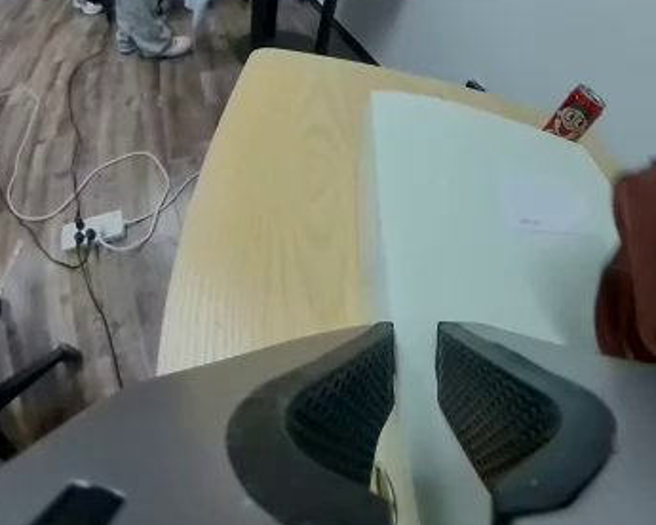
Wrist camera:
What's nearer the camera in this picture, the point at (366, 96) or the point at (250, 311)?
the point at (250, 311)

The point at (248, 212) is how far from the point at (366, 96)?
185 millimeters

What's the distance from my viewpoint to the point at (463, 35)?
852 millimeters

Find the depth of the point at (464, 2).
763 millimeters

